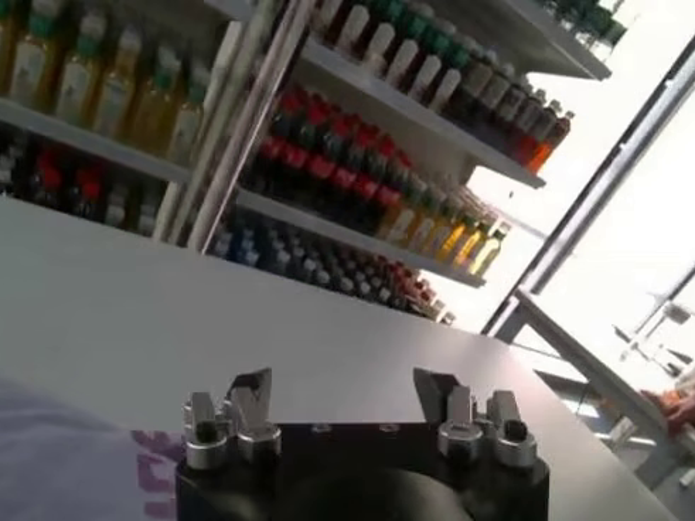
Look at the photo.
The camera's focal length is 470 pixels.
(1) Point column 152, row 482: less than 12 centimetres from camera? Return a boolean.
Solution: False
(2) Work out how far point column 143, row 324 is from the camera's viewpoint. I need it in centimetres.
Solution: Point column 143, row 324 has a depth from the camera of 39.7 centimetres.
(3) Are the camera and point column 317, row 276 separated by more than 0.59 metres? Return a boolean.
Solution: True
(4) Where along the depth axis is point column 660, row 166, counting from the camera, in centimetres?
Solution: Seen from the camera, point column 660, row 166 lies at a depth of 246.4 centimetres.
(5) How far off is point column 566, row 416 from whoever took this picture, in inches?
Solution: The camera is separated from point column 566, row 416 by 29.2 inches.
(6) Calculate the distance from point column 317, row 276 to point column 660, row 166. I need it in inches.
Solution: Taking depth into account, point column 317, row 276 and point column 660, row 166 are 83.0 inches apart.
